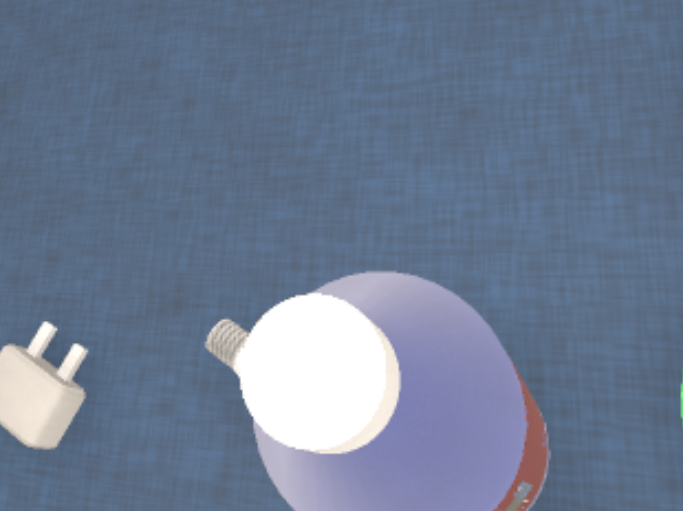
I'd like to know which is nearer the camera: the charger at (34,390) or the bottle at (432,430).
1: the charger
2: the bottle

2

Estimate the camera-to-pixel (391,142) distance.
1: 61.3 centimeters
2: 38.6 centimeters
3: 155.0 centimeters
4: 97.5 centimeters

2

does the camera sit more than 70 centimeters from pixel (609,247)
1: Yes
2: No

2

